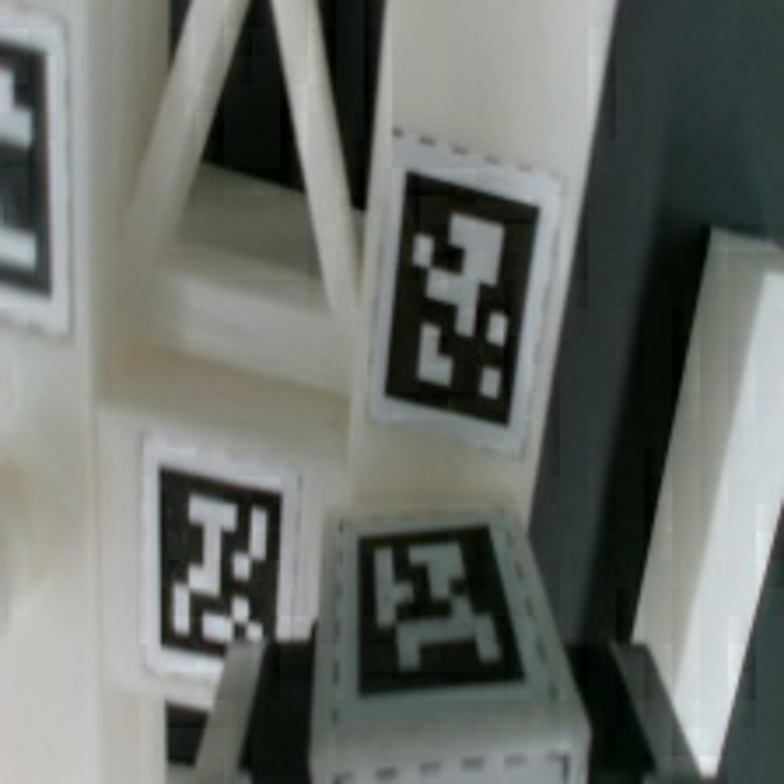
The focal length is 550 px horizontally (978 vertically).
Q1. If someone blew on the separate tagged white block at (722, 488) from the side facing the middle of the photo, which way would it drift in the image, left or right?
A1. right

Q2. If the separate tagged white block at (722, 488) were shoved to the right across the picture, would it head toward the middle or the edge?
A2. the edge

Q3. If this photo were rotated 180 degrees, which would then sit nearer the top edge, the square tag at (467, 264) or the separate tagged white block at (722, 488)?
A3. the separate tagged white block

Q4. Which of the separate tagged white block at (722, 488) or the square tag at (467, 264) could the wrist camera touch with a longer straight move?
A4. the separate tagged white block

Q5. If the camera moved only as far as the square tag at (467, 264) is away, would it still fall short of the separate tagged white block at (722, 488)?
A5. yes

